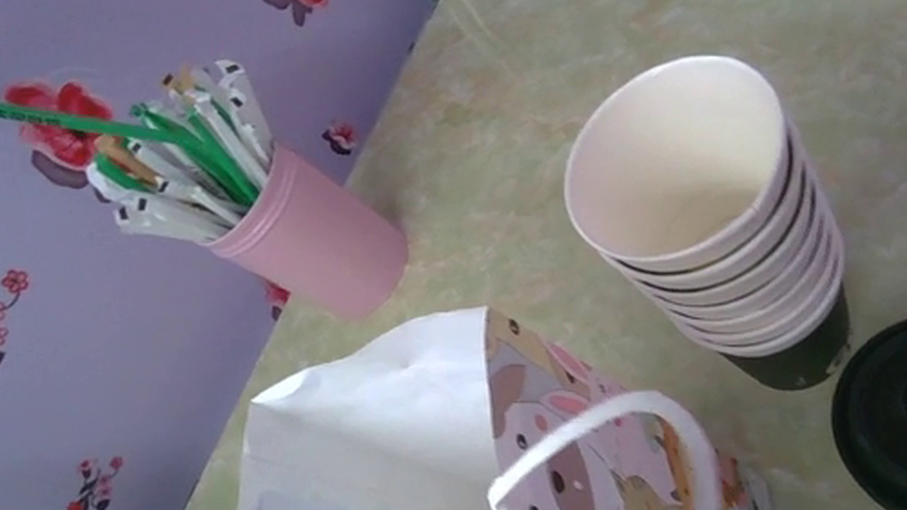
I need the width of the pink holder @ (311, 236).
9.9 centimeters
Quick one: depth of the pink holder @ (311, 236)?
58.0 centimeters
